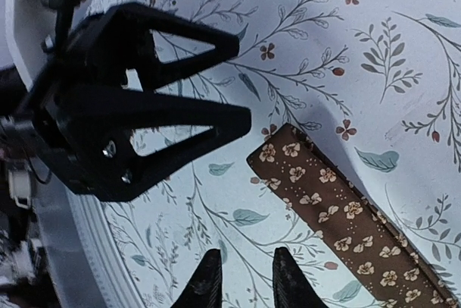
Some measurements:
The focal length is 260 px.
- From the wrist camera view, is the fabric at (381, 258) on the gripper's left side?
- No.
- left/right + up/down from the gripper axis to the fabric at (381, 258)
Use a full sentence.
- Aligning the claw with the fabric at (381, 258) in the gripper frame takes 81 mm right and 39 mm down.
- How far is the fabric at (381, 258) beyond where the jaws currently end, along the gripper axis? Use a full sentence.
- Projected onto the approach axis, the distance from the fingertips to the fabric at (381, 258) comes to 17 mm.
